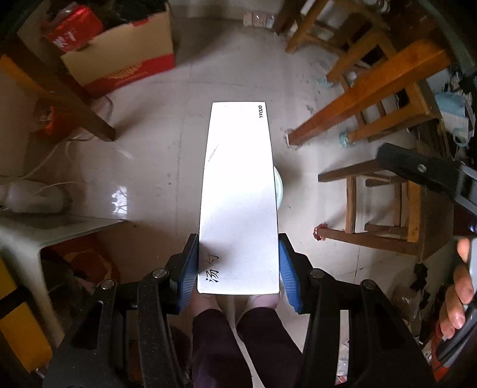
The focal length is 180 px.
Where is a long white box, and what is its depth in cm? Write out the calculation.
Position in the image: (238, 191)
Opposite edges: (201, 198), (275, 198)
Apparent span = 275 - 201 = 74 px
Physical span ≈ 4.7 cm
Distance = focal length * physical span / apparent span = 180 * 4.7 / 74 = 11.4 cm
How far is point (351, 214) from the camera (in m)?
0.464
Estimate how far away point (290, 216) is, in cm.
62.7
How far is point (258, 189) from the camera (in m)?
0.117
